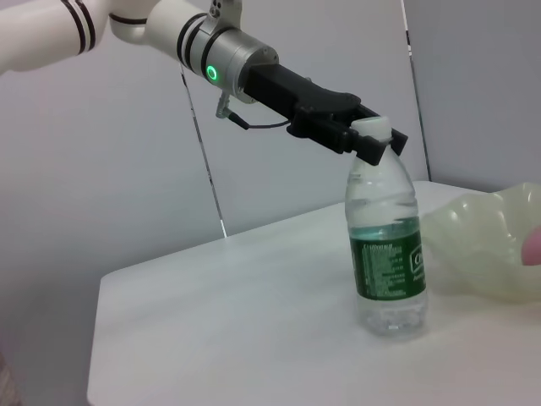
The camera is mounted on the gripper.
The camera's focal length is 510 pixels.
Q: On screen, is the bottle positioned down or up compared with the white cap at pixel (376, 127)?
A: down
Q: which direction does the bottle have to move sideways to be centered in the pic?
A: left
Q: which way should the white cap at pixel (376, 127) move sideways to be horizontally centered in the image? one word please.
A: left
